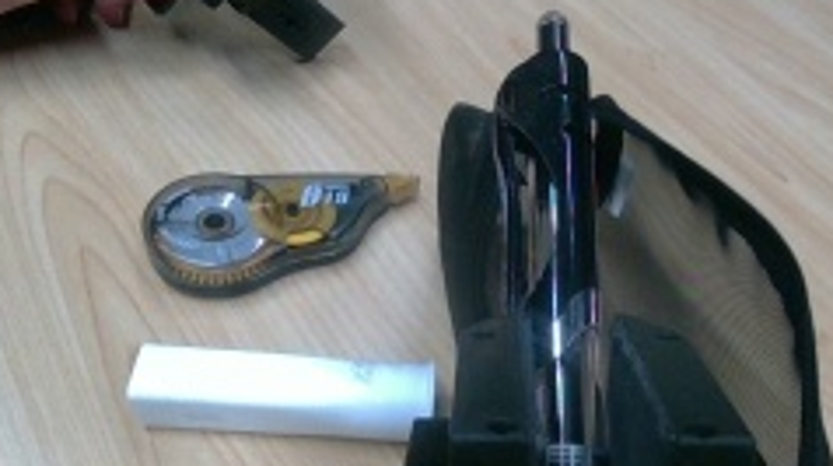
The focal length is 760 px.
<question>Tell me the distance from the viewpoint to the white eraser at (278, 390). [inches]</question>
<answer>I'd say 8.8 inches.</answer>
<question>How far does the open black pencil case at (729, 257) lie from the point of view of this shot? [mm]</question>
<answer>The camera is 231 millimetres from the open black pencil case at (729, 257).</answer>
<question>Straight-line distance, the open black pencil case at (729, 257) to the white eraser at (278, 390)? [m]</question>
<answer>0.141 metres</answer>
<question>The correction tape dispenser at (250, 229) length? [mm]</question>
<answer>Approximately 74 millimetres.</answer>
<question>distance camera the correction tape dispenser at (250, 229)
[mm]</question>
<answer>I'd say 267 millimetres.</answer>
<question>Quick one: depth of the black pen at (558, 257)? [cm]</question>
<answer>Roughly 12.2 centimetres from the viewpoint.</answer>
